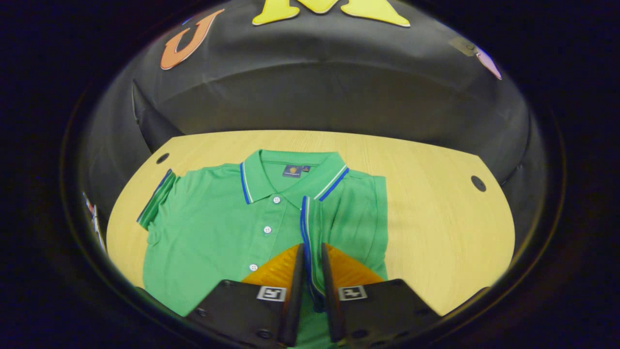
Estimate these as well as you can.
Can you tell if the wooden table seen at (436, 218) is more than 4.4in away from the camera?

yep

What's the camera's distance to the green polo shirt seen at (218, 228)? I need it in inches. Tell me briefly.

The camera sees the green polo shirt seen at (218, 228) at a depth of 6.5in.

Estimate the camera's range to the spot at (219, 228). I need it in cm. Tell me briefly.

The distance from the camera to the spot at (219, 228) is 16.7cm.

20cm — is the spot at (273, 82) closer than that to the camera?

nope

